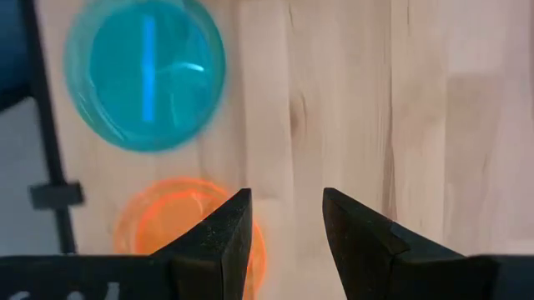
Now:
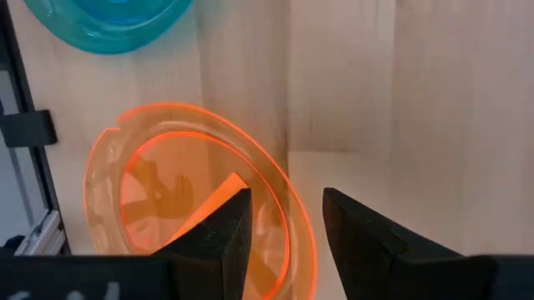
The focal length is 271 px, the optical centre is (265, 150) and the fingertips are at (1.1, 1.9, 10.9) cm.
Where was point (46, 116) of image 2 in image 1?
[77, 187]
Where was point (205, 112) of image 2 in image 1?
[202, 182]
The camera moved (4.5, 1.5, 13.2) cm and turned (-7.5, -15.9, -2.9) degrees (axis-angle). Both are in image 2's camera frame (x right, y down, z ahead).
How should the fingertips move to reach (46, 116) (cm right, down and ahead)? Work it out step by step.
In image 1: (77, 187)
Lens distortion: small
Corrected for the turn = (77, 187) rotated by (7.5, 15.9, 2.9) degrees = (173, 142)
Shift in x = 173 - 46 = 127 px
Pixels from centre = 173 - 265 = -92 px
Depth = (focal length · move right - pixels from centre · move ahead) / shift = (271 · 4.5 - (-92) · 13.2) / 127 = (1219.5 - (-1214.4)) / 127 = 2433.9 / 127 = 19.2 cm
Right of the camera ≈ -15.7 cm
Down from the camera ≈ -2.5 cm
Offset = (right, down, depth) - fingertips = (-15.7, -2.5, 19.2) - (1.1, 1.9, 10.9) = (-16.8, -4.4, 8.3) cm
Would closing now pinch that exact spot? no
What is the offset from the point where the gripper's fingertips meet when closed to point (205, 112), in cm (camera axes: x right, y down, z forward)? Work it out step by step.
In image 1: (202, 182)
Lens distortion: small
Corrected for the turn = (202, 182) rotated by (7.5, 15.9, 2.9) degrees = (278, 145)
Shift in x = 278 - 205 = 73 px
Pixels from centre = 278 - 265 = 13 px
Depth = (focal length · move right - pixels from centre · move ahead) / shift = (271 · 4.5 - 13 · 13.2) / 73 = (1219.5 - 171.6) / 73 = 1047.9 / 73 = 14.4 cm
Right of the camera = (x - centre x) · depth / focal length = (205 - 265) · 14.4 / 271 = -3.2 cm
Down from the camera = (y - centre y) · depth / focal length = (112 - 150) · 14.4 / 271 = -2.0 cm
Offset = (right, down, depth) - fingertips = (-3.2, -2.0, 14.4) - (1.1, 1.9, 10.9) = (-4.3, -3.9, 3.5) cm
Would closing now pinch that exact spot? no
